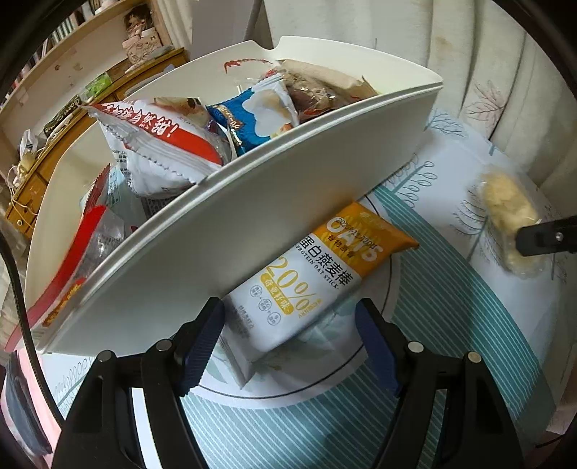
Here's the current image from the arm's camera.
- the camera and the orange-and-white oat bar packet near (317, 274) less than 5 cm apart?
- No.
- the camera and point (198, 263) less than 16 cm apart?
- Yes.
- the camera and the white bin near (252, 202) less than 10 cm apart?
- Yes.
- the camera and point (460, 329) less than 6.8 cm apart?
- No.
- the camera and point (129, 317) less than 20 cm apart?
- Yes.
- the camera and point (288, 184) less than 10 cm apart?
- Yes.
